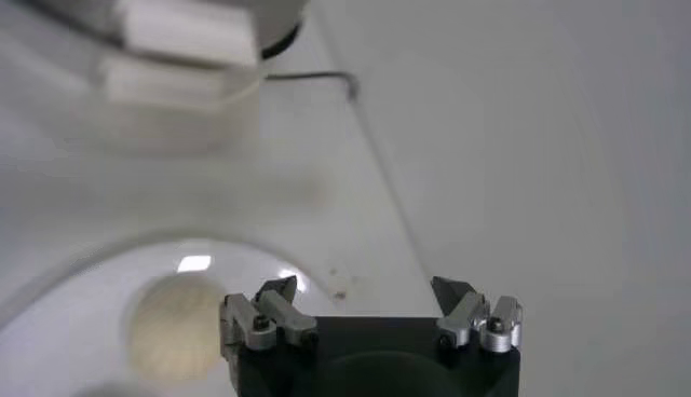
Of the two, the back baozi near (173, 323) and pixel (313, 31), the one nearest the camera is the back baozi near (173, 323).
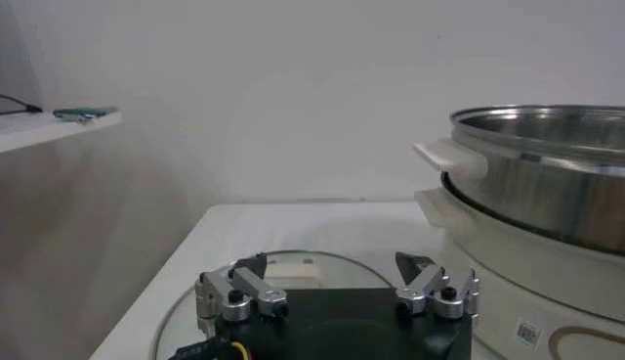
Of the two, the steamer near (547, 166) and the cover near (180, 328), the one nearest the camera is the steamer.
